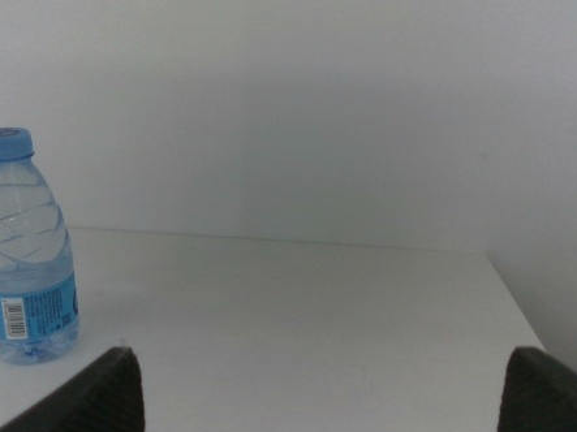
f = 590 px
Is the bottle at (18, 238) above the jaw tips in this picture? Yes.
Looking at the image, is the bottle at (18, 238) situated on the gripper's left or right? Looks like left.
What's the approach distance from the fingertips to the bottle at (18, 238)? Looks like 0.264 metres.
